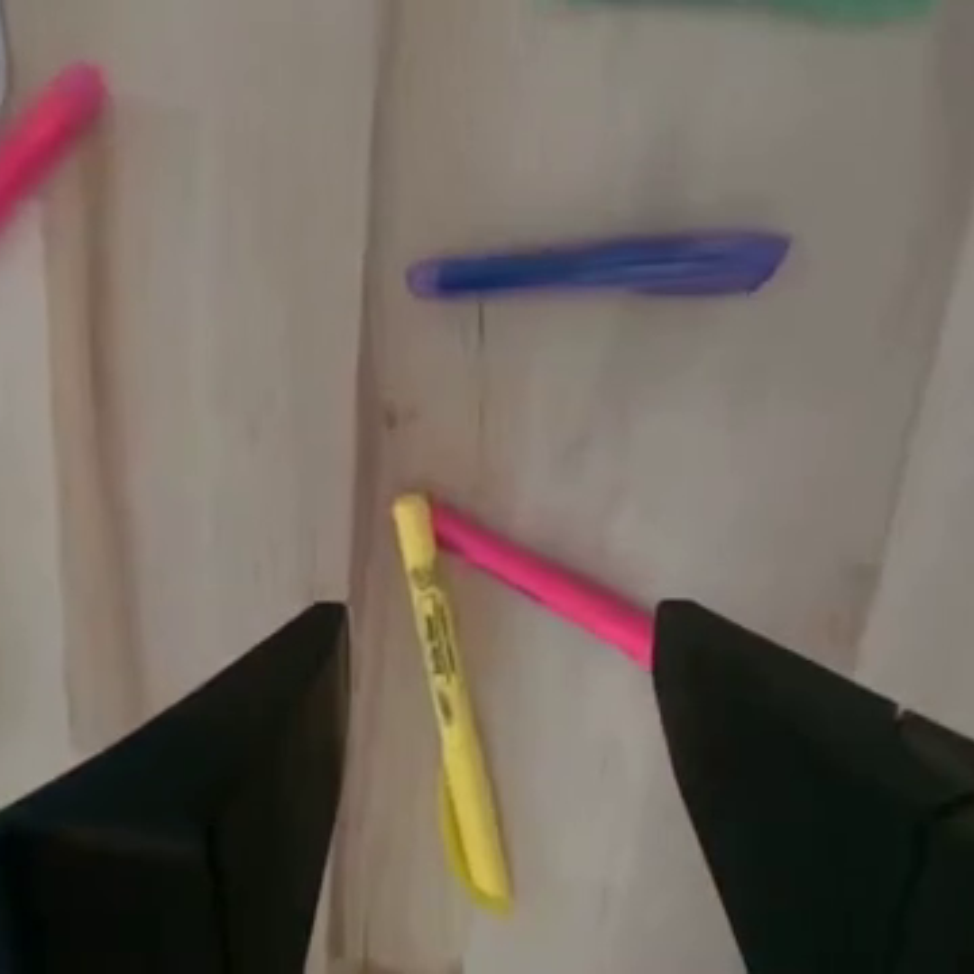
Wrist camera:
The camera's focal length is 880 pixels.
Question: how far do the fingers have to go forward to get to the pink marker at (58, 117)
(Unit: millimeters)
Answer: 150mm along the approach axis.

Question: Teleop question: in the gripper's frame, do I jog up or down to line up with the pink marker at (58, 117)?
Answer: It's up in the gripper's frame.

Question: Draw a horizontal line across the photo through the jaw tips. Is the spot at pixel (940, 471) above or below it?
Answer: In the photo, the spot at pixel (940, 471) is above the jaw tips.

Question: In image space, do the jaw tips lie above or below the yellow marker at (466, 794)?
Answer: The jaw tips appear above the yellow marker at (466, 794) in the camera image.

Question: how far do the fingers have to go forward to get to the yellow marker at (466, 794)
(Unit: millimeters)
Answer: 112mm along the approach axis.

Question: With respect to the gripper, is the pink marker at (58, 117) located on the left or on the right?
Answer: For the pink marker at (58, 117), it's left.

